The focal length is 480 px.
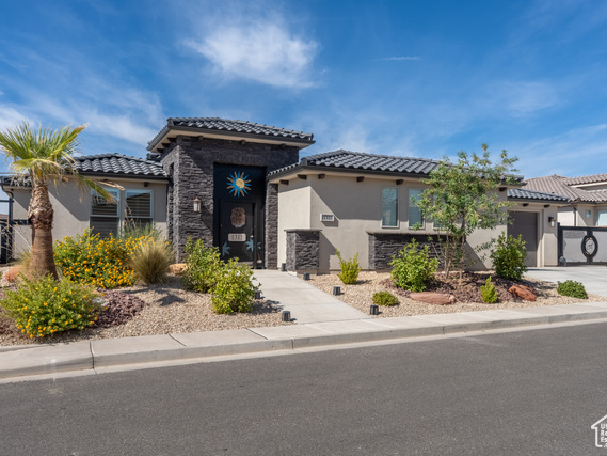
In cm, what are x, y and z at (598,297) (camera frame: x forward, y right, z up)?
(1371, 828, -194)

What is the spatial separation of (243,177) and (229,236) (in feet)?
6.73

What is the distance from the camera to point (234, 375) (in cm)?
634

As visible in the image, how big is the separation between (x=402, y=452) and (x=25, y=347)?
5934 mm

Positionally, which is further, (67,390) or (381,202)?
(381,202)

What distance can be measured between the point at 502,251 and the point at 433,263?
2649 millimetres

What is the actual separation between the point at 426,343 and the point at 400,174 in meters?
7.86

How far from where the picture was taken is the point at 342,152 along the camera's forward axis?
56.9 feet

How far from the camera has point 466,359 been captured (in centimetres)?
731

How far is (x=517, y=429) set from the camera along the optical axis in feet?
15.0

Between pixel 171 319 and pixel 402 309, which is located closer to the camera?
pixel 171 319

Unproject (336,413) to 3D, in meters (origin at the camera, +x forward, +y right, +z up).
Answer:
(4.95, 0.34, -1.90)

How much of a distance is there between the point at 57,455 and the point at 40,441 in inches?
15.1

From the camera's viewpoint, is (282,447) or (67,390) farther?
(67,390)

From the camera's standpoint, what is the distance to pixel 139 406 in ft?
16.8

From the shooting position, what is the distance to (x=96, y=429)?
448cm

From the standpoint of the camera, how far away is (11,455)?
3933mm

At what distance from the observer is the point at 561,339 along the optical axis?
886 centimetres

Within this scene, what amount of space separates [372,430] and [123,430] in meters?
2.33

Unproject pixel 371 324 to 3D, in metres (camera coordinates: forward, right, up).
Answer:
(9.55, 1.35, -1.89)

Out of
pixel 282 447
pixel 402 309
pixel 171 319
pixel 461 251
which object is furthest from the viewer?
pixel 461 251

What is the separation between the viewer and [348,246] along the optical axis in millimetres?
15013

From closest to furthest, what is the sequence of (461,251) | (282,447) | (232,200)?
(282,447)
(461,251)
(232,200)
